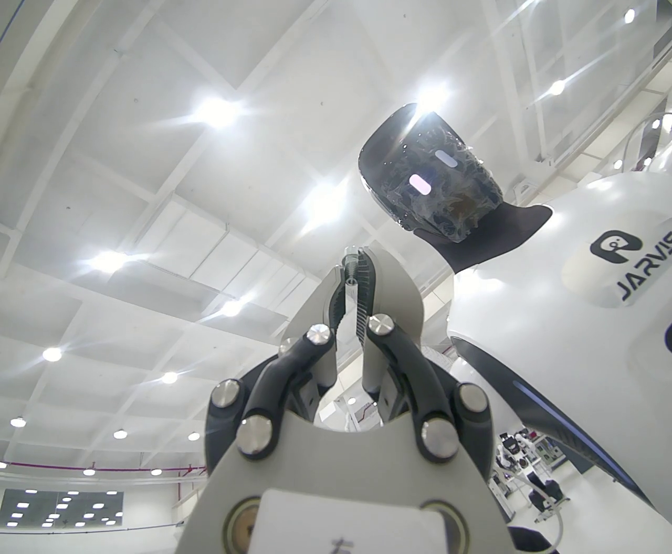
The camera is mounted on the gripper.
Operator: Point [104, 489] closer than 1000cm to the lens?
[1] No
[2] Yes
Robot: [2]
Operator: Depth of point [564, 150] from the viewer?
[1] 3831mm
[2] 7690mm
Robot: [1]
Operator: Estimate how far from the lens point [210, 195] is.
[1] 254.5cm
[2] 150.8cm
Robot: [1]
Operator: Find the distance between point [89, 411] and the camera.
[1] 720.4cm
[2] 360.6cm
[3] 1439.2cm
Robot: [2]
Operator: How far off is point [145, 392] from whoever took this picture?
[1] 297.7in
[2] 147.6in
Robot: [2]
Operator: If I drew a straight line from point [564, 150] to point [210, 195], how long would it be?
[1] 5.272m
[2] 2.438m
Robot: [1]
